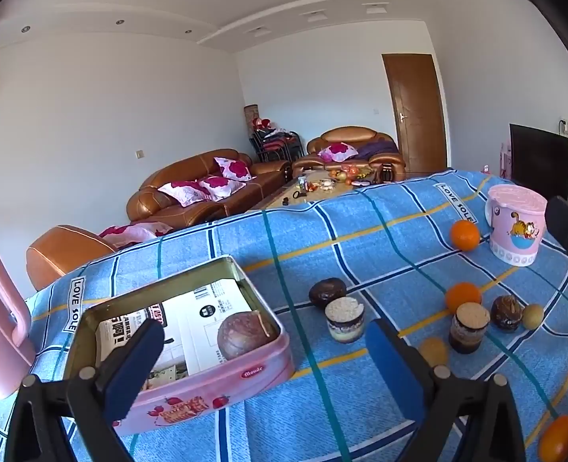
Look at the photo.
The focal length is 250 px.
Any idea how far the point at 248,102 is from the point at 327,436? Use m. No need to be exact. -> 4.7 meters
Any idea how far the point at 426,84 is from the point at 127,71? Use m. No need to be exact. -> 4.2 meters
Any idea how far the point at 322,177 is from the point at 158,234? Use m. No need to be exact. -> 1.4 meters
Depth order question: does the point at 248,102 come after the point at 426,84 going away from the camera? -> yes
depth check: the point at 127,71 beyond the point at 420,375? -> yes
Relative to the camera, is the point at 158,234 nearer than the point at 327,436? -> no
